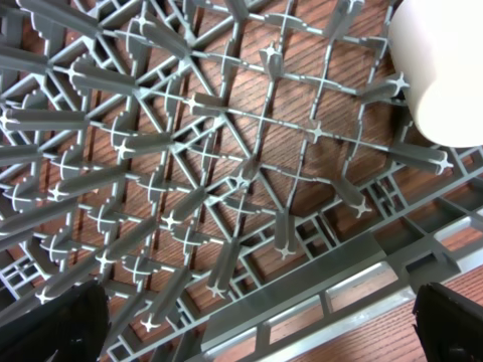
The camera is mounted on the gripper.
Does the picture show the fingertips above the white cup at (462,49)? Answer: No
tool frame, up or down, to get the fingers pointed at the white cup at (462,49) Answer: Up
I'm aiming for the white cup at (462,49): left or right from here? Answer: Right
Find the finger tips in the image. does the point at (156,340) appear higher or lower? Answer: Lower
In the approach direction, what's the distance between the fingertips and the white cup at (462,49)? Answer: 0.102 metres
